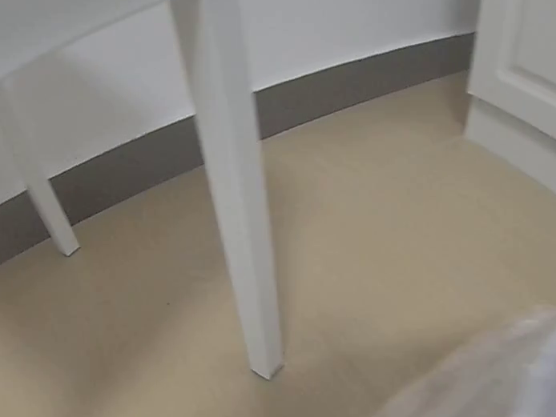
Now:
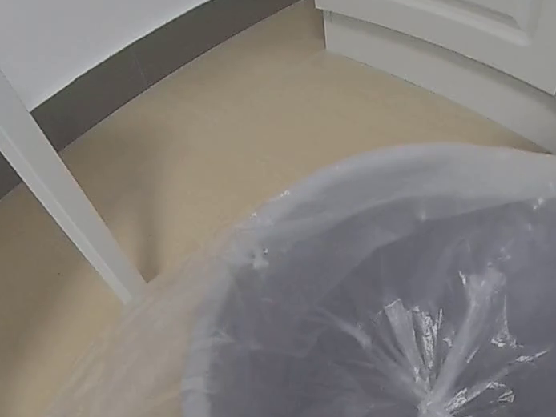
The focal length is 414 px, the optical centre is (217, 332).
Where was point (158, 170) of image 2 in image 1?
[289, 220]
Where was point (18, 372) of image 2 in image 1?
[107, 400]
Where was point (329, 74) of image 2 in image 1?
[468, 161]
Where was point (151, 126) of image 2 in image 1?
[283, 172]
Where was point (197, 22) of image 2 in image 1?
[342, 78]
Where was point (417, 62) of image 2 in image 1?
out of view
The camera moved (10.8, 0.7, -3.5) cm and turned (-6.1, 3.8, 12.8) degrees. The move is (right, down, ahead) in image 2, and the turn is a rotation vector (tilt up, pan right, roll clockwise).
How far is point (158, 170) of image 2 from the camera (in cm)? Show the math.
In image 1: (289, 220)
Lens distortion: too large to triangulate
Depth ≈ 58.4 cm
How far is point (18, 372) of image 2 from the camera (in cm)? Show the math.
In image 1: (107, 400)
Lens distortion: too large to triangulate
Depth ≈ 48.0 cm
